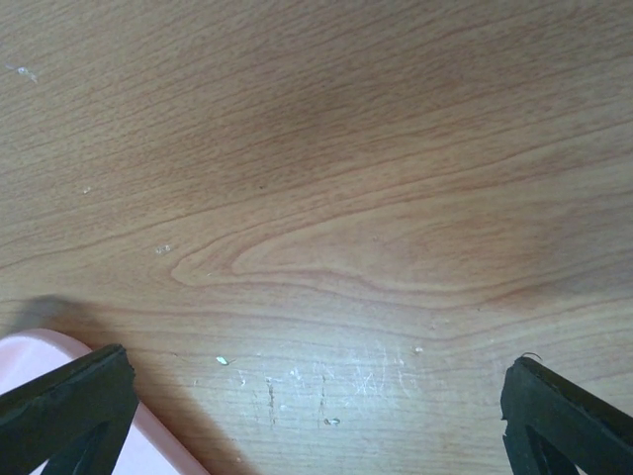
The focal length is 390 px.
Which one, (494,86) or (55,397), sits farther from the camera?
(494,86)

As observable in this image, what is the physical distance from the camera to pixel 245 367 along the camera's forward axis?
0.15 m

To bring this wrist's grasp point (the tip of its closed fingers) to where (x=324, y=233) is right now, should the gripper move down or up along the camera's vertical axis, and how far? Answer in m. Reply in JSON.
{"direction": "up", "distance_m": 0.035}

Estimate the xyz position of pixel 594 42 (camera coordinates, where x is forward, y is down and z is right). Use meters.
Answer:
(0.095, -0.048, 0.069)

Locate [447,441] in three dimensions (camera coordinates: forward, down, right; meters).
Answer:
(0.133, 0.071, 0.045)

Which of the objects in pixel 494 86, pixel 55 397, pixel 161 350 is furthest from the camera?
pixel 161 350

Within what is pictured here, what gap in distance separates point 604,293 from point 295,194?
0.10 metres

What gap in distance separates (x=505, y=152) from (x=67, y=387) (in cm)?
11.8

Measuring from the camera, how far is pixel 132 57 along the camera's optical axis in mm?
129

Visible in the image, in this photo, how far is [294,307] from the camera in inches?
5.34

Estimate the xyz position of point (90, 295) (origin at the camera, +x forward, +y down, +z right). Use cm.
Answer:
(16.0, 2.4, -9.4)

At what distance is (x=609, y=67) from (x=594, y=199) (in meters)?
0.03

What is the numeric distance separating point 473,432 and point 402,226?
7.5cm

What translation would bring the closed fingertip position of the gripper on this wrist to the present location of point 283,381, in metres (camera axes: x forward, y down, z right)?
(0.049, 0.020, -0.014)

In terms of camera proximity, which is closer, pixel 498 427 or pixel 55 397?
pixel 55 397

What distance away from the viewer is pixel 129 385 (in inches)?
3.72

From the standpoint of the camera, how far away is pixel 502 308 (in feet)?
0.38

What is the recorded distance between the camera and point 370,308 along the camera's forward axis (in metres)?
0.13

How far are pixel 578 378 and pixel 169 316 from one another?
14.2cm

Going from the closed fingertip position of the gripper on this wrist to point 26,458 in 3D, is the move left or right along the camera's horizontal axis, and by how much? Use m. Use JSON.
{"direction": "left", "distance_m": 0.050}

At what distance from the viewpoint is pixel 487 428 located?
128mm

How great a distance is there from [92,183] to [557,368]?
0.17 meters

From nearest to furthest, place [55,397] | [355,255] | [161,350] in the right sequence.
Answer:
1. [55,397]
2. [355,255]
3. [161,350]

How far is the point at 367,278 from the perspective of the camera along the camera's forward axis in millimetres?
126

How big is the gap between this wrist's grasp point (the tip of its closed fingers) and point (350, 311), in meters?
0.04

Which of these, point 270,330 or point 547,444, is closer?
point 547,444

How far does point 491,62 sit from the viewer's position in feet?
0.33
